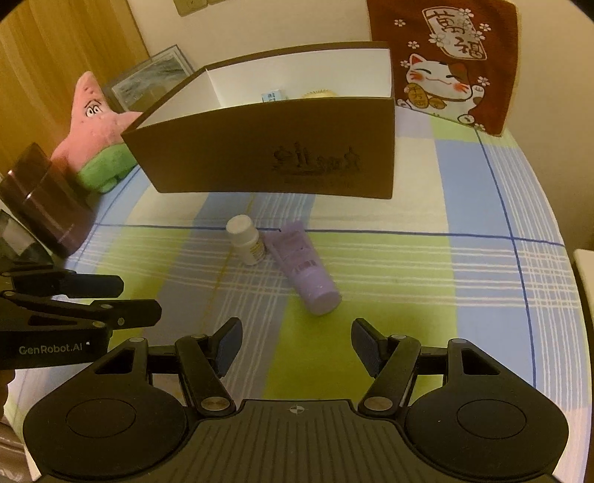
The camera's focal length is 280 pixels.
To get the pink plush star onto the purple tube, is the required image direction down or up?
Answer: down
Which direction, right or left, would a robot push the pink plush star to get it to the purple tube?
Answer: right
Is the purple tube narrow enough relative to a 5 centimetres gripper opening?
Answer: yes
